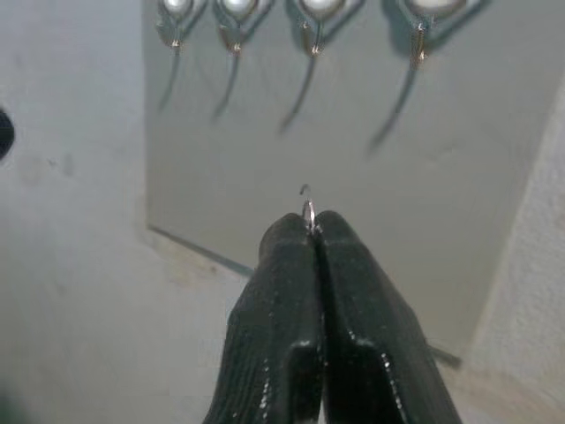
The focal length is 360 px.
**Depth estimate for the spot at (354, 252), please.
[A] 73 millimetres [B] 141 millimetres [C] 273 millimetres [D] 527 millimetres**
A

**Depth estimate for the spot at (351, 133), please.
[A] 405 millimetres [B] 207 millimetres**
B

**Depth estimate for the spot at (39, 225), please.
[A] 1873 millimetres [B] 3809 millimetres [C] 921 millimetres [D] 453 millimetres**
D

